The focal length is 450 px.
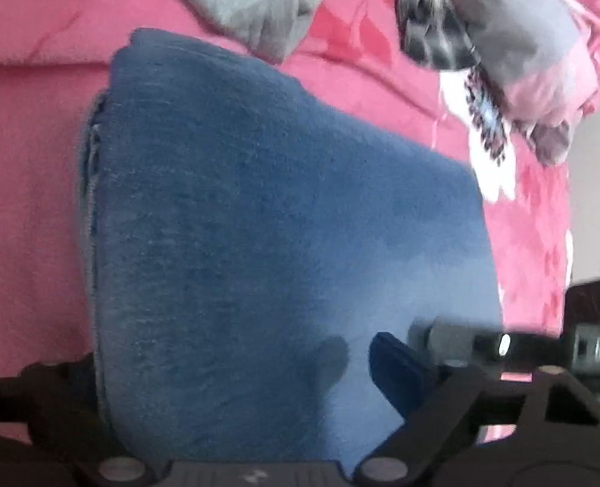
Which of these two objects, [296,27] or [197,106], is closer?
[197,106]

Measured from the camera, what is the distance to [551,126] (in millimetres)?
582

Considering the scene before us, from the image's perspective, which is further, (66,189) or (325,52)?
(325,52)

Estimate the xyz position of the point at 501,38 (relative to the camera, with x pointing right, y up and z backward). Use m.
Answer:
(0.260, 0.253, -0.479)

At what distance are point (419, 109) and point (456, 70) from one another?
0.132m

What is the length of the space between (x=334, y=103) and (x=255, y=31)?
0.090m

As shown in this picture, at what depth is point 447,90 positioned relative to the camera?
44.9 centimetres

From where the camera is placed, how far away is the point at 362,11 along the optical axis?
344 mm

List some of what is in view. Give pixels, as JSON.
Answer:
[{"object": "folded blue denim garment", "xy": [262, 234]}]

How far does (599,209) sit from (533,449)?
199.6 centimetres

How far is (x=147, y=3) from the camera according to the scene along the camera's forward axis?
18.4 centimetres

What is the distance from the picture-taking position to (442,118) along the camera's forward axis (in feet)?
1.385

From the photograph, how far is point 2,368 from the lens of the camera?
0.414 feet

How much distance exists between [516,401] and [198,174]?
0.295 ft

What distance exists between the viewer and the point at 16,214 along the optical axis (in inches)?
5.39

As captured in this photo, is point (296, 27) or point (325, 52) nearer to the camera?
point (296, 27)

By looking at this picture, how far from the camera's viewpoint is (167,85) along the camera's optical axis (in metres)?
0.107

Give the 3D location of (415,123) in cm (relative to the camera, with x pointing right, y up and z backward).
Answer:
(10.3, 10.5, -37.7)
